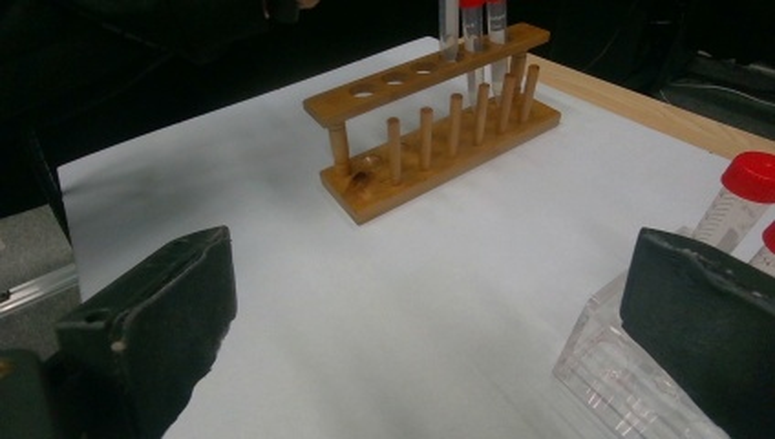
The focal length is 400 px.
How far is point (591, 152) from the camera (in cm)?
36.9
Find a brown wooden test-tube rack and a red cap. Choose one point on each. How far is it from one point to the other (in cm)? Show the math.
Brown wooden test-tube rack: pixel (371, 180), depth ≈ 33.7 cm
Red cap: pixel (750, 174), depth ≈ 15.1 cm
Gap in the image plane ≈ 15.3 cm
Depth gap = 33.7 - 15.1 = 18.6 cm
Total distance = √(gap in the image plane² + depth gap²) = √(15.3² + 18.6²) = 24.1 cm
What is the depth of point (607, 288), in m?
0.18
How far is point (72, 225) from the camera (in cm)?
34.0
